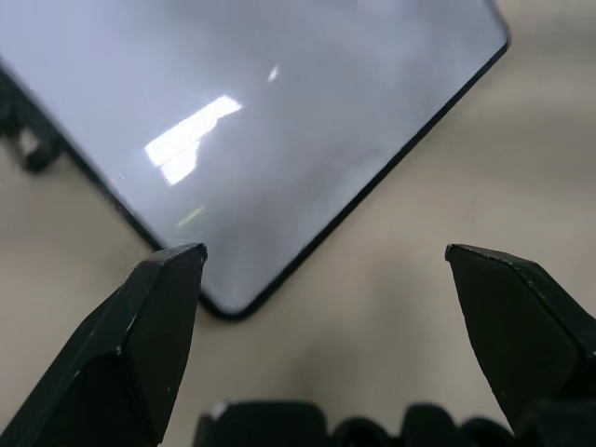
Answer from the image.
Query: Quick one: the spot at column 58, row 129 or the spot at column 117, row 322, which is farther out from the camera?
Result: the spot at column 58, row 129
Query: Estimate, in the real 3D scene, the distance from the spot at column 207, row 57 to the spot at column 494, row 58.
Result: 0.205m
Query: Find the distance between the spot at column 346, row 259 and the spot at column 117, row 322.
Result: 0.116m
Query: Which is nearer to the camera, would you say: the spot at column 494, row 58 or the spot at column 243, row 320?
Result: the spot at column 243, row 320
